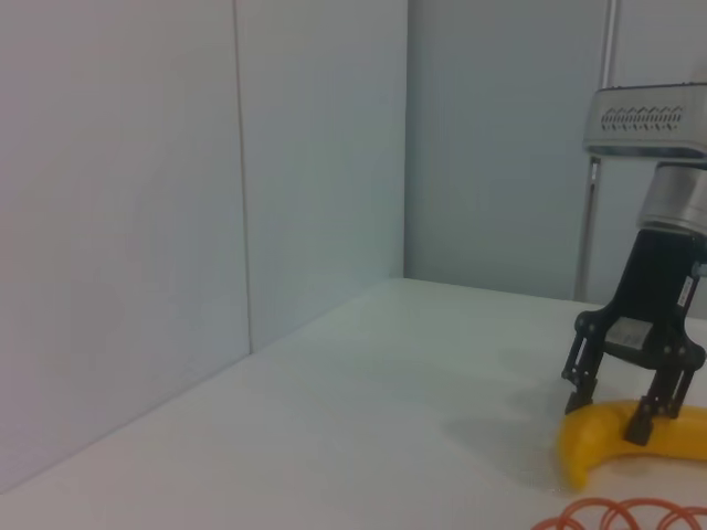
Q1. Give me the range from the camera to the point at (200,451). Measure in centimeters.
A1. 49.0 cm

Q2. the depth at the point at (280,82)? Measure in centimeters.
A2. 64.9 cm

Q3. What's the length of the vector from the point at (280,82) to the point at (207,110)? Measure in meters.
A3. 0.111 m

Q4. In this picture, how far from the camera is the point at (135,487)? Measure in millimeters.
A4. 446 mm

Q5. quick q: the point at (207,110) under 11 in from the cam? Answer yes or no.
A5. no

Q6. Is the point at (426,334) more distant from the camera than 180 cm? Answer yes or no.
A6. no

